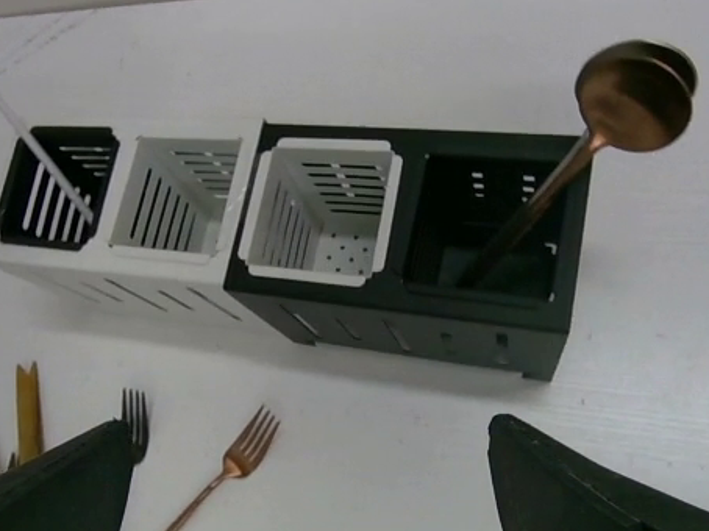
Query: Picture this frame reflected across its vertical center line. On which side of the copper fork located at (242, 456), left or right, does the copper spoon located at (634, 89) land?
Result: Left
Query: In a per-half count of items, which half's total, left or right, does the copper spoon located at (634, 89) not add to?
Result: Left
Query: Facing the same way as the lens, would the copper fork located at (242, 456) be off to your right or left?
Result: Left
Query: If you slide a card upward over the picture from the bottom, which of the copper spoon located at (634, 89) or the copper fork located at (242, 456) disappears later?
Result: The copper spoon
